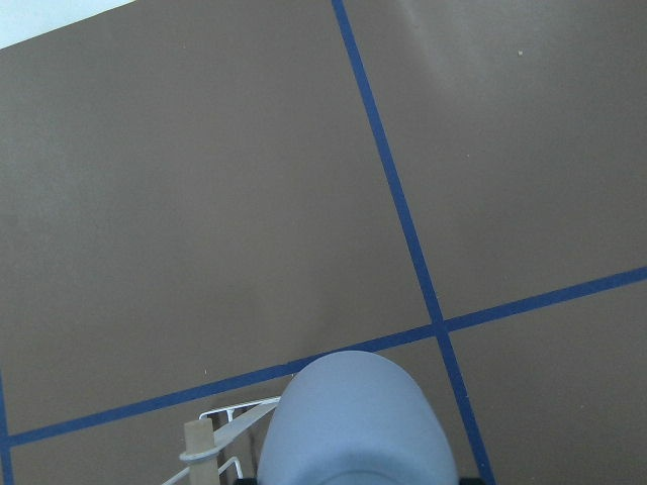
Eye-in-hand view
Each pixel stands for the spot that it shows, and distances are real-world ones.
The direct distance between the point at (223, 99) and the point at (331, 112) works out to 10.6 centimeters.
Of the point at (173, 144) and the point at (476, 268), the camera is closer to the point at (476, 268).
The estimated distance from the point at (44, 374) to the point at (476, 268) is 40.0 centimeters.
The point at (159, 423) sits 40.8 centimeters from the camera.
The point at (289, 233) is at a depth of 42.0 centimeters.
